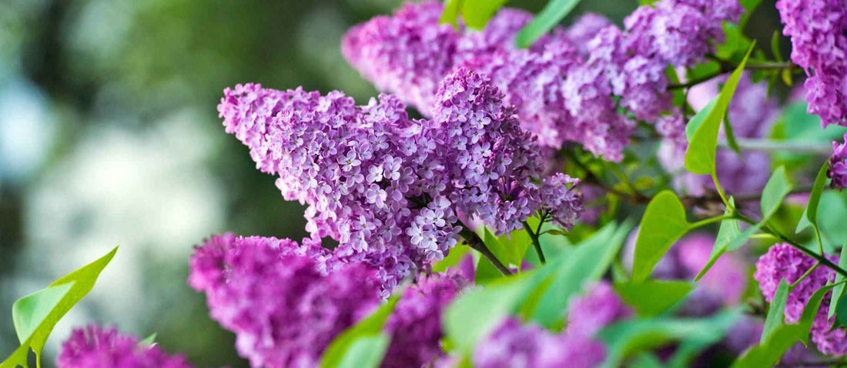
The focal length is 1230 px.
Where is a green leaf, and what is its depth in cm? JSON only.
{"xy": [712, 125], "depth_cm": 72.9}
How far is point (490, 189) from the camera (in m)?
0.778
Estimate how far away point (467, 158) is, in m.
0.776
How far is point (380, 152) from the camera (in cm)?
76.6
